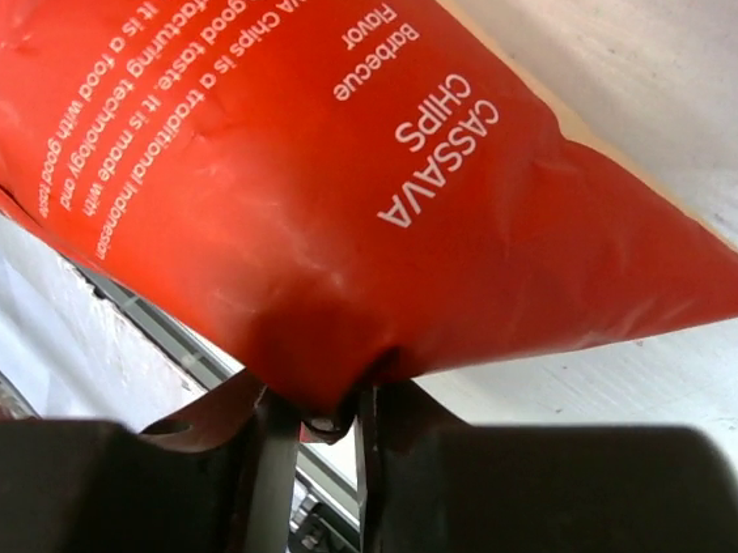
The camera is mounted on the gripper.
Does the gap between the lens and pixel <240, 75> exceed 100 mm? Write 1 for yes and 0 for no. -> 0
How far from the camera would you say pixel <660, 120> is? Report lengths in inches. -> Close to 4.9 in.
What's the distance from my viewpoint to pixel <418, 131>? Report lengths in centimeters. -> It's roughly 8.8 cm from the lens.
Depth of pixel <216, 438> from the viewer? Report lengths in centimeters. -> Roughly 6.5 cm.
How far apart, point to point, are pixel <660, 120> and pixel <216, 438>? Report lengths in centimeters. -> The distance is about 12.3 cm.
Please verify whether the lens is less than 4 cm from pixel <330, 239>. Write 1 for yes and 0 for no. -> 0
